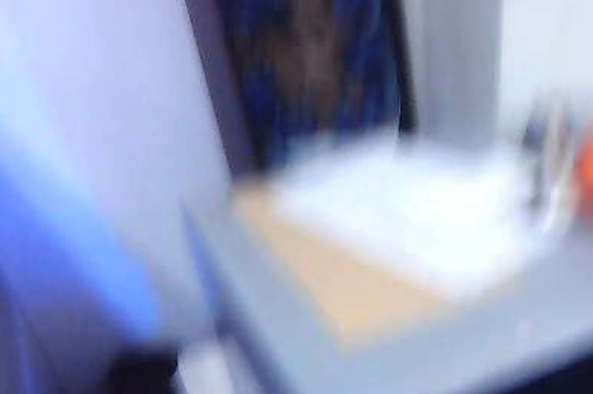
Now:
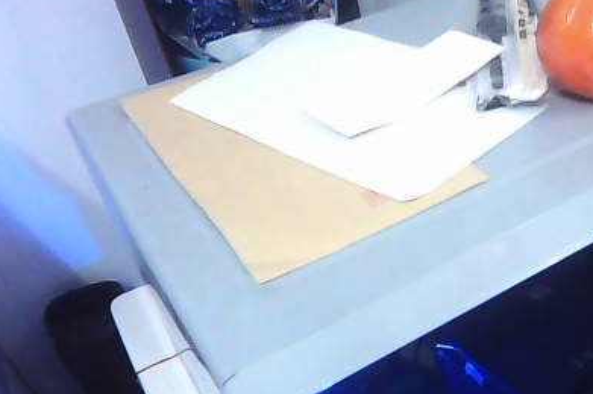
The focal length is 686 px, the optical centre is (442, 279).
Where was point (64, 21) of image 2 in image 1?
[163, 116]
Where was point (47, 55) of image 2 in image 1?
[145, 143]
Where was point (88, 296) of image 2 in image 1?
[149, 357]
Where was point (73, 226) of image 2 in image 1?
[143, 292]
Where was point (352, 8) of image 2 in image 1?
[410, 115]
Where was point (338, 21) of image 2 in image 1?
[400, 131]
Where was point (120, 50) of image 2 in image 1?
[206, 142]
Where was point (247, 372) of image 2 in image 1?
out of view
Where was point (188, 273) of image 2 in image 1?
[286, 329]
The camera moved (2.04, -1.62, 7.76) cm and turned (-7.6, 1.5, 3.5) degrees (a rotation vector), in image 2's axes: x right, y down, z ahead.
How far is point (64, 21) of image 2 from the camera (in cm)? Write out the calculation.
Same point in image 1: (163, 116)
Lens distortion: small
With the camera's turn undone = (163, 116) rotated by (7.6, -1.5, -3.5) degrees = (117, 33)
Parallax in x = 117 - 64 = 53 px
Pixels from centre = 117 - 442 = -325 px
Depth = (focal length · move right - pixels from centre · move ahead) / parallax = (686 · 2.04 - (-325) · 7.76) / 53 = (1399.44 - (-2522)) / 53 = 3921.44 / 53 = 74.0 cm
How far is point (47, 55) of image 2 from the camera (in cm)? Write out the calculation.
Same point in image 1: (145, 143)
Lens distortion: small
With the camera's turn undone = (145, 143) rotated by (7.6, -1.5, -3.5) degrees = (102, 63)
Parallax in x = 102 - 47 = 55 px
Pixels from centre = 102 - 442 = -340 px
Depth = (focal length · move right - pixels from centre · move ahead) / parallax = (686 · 2.04 - (-340) · 7.76) / 55 = (1399.44 - (-2638.4)) / 55 = 4037.84 / 55 = 73.4 cm
